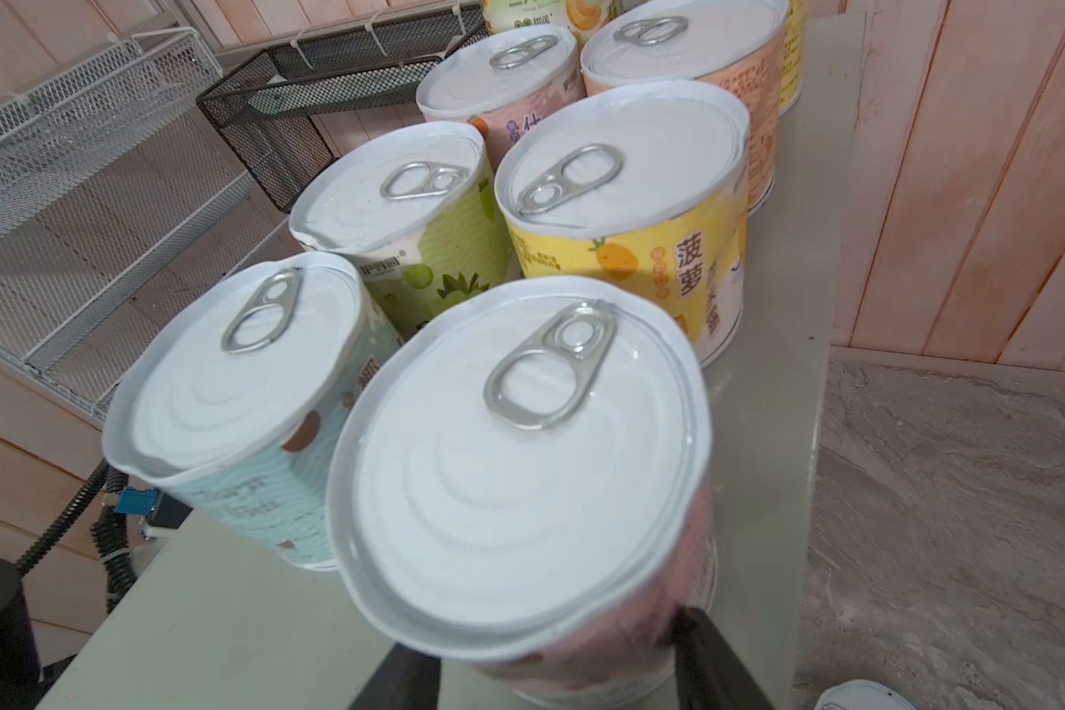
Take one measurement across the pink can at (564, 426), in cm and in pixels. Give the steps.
Actual size ≈ 6.9 cm
Opposite edges: (461, 660), (624, 291)
Apparent size = √((624 − 461)² + (660 − 291)²) = 403 px
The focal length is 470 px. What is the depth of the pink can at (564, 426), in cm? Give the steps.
Distance = focal length × actual size ÷ apparent size = 470 × 6.9 ÷ 403 = 8.0 cm
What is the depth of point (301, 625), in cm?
14.2
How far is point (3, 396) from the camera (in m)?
0.505
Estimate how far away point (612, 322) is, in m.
0.097
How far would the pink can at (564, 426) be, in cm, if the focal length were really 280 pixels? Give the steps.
Distance = focal length × actual size ÷ apparent size = 280 × 6.9 ÷ 403 = 4.8 cm
